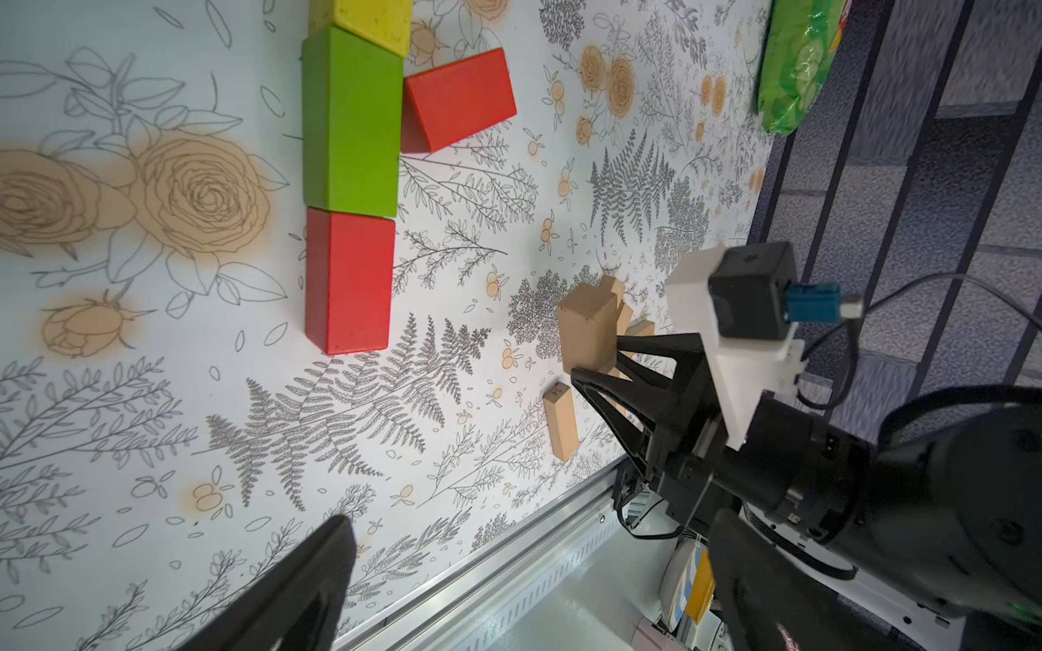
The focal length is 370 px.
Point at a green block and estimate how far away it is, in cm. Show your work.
Position in the image: (353, 73)
Edge pixels: (303, 119), (401, 124)
Span in the image = sqrt((401 - 303)**2 + (124 - 119)**2) = 98 px
Physical span ~ 3.8 cm
Distance from the camera = focal length * physical span / span in the image = 370 * 3.8 / 98 = 14.3 cm
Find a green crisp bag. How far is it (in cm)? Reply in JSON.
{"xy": [808, 23], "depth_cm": 44.3}
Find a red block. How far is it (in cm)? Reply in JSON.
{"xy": [457, 98], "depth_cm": 17.1}
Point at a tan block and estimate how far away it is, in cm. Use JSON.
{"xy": [559, 403], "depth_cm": 32.7}
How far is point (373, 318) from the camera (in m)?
0.169
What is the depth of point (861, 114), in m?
0.610
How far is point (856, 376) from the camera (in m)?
0.627
